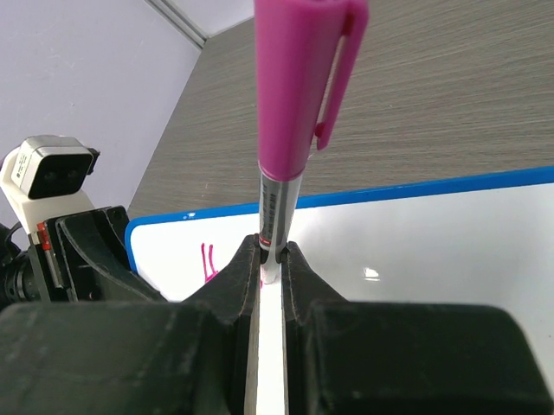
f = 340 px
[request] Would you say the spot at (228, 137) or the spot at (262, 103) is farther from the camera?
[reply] the spot at (228, 137)
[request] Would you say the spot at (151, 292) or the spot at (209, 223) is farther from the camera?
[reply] the spot at (151, 292)
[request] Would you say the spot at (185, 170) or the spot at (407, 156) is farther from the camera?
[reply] the spot at (185, 170)
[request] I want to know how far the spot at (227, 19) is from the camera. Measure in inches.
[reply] 29.1 inches
